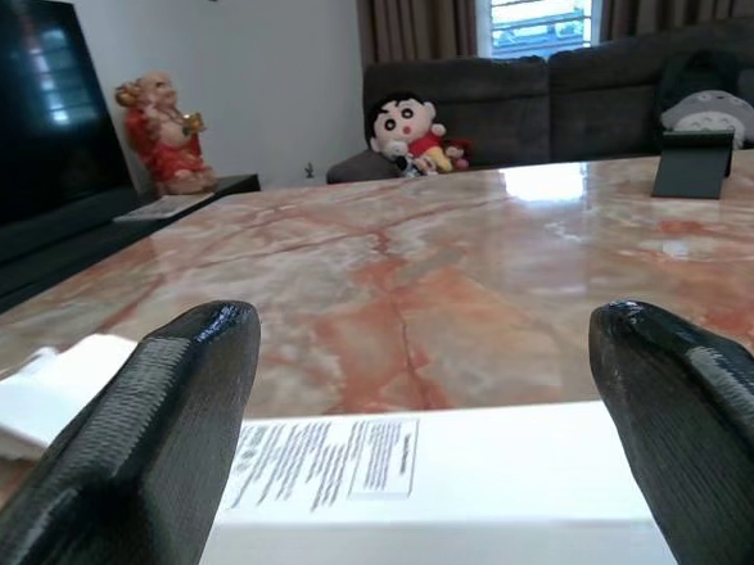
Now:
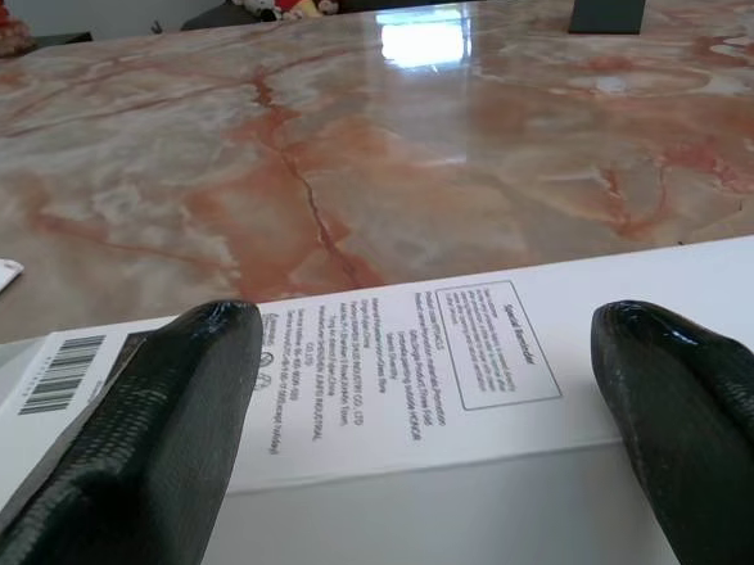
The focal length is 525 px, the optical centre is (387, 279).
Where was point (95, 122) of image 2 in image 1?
[257, 260]
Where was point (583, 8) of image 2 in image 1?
[666, 173]
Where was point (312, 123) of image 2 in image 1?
[416, 271]
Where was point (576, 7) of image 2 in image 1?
[659, 171]
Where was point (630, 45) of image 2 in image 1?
[706, 210]
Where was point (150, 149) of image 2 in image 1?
[294, 284]
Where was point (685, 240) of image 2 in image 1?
hidden
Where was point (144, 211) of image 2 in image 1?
[284, 332]
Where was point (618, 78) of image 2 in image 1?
[684, 243]
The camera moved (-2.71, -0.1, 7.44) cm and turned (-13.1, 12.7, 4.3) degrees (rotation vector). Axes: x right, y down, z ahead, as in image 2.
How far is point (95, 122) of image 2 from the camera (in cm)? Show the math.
Match in image 1: (257, 260)
Lens distortion: small
Corrected for the turn = (257, 260) rotated by (13.1, -12.7, -4.3) degrees = (110, 145)
Shift in y = 145 − 122 = 23 px
Pixels from centre = 145 − 279 = -134 px
Depth = (focal length × move down − pixels from centre × move ahead) ÷ shift = (525 × (-0.1) − (-134) × 7.44) ÷ 23 = (-52.5 − (-996.96)) ÷ 23 = 944.46 ÷ 23 = 41.1 cm
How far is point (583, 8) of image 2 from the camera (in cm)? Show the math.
Match in image 1: (666, 173)
Lens distortion: small
Corrected for the turn = (666, 173) rotated by (13.1, -12.7, -4.3) degrees = (532, 38)
Shift in x = 532 − 583 = -51 px
Pixels from centre = 532 − 387 = 145 px
Depth = (focal length × move right − pixels from centre × move ahead) ÷ shift = (525 × (-2.71) − 145 × 7.44) ÷ (-51) = (-1422.75 − 1078.8) ÷ (-51) = -2501.55 ÷ (-51) = 49.1 cm
